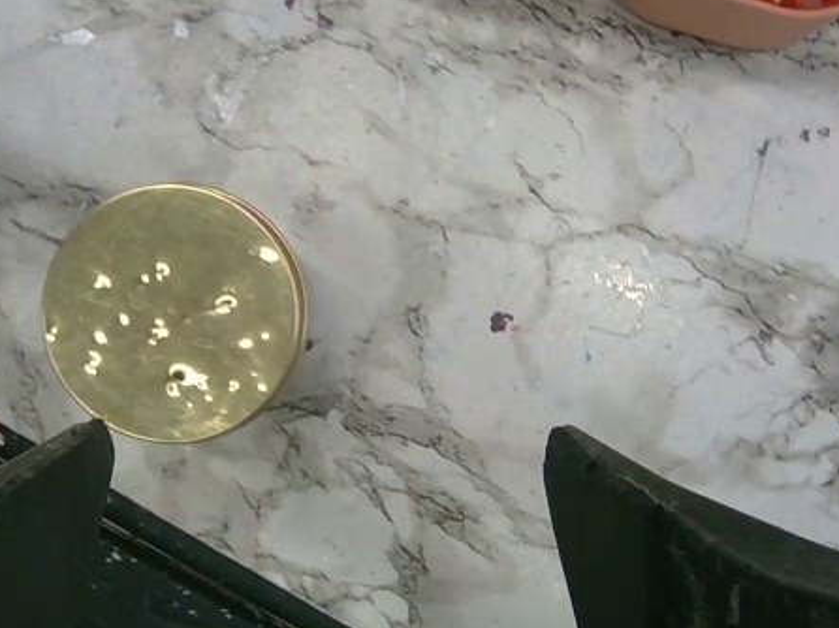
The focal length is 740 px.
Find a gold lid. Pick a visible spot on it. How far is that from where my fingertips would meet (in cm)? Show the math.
Where the fingertips would meet: at (324, 448), depth ≈ 14.9 cm
Gold lid: at (174, 294), depth ≈ 23.2 cm
Forward = object depth − fingertip depth = 23.2 − 14.9 = 8.3 cm
Right of the fingertips ≈ -5.1 cm
Down from the fingertips ≈ -3.7 cm
Distance = √(forward² + right² + down²) = √(8.3² + (-5.1)² + (-3.7)²) = 10.4 cm
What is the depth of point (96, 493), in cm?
14.0
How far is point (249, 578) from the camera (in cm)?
30.7
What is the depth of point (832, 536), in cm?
29.5
